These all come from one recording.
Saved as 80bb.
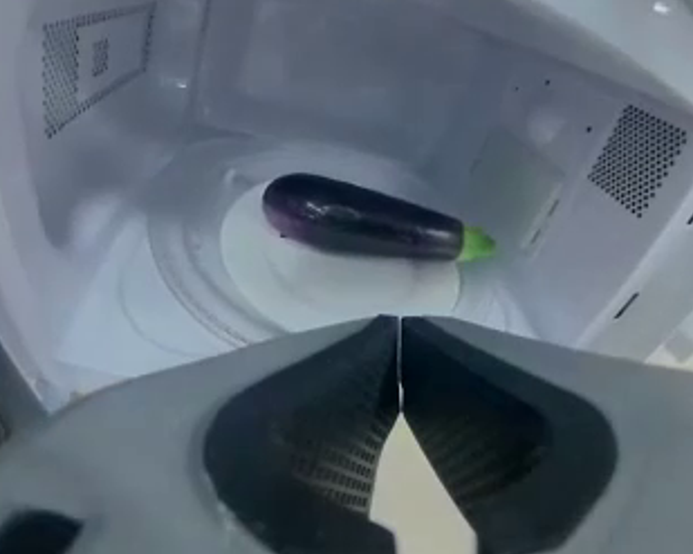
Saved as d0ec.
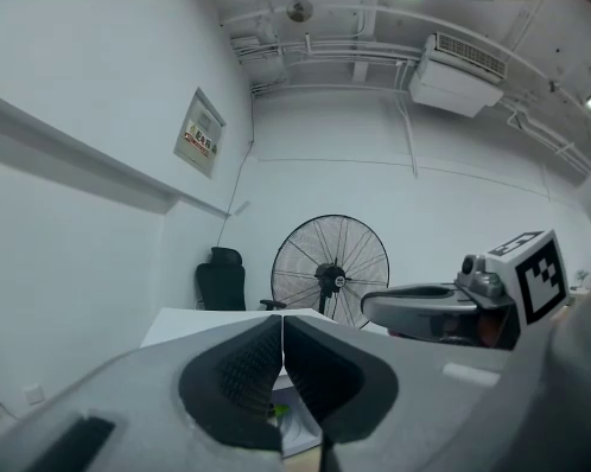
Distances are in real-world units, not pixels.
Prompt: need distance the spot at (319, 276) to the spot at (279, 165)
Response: ~1235 mm

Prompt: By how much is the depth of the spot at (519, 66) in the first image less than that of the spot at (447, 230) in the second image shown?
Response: 1302 mm

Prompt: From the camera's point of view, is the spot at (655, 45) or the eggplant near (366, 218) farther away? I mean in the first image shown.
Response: The eggplant near (366, 218)

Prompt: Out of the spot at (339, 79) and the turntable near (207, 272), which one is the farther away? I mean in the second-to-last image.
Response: The spot at (339, 79)

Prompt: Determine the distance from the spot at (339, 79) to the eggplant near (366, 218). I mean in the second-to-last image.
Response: ~188 mm

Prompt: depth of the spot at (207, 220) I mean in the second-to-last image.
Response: ~227 mm

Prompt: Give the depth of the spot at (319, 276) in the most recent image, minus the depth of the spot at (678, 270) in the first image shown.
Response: 933 mm

